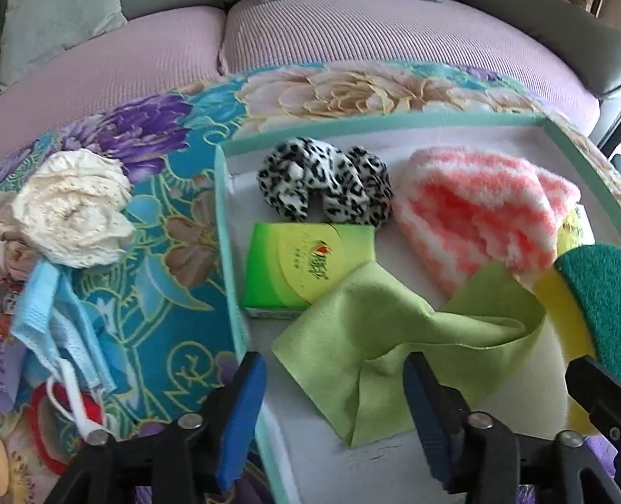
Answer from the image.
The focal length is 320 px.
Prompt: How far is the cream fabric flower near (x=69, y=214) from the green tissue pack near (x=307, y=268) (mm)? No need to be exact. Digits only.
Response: 150

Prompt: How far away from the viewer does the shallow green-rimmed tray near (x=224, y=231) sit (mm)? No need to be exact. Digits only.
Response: 165

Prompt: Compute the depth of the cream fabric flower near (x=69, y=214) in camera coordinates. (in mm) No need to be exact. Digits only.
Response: 157

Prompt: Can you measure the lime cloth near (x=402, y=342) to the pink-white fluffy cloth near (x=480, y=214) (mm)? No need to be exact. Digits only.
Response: 83

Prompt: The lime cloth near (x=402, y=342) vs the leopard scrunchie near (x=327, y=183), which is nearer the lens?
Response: lime cloth

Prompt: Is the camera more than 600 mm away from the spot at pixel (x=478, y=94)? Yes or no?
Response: no

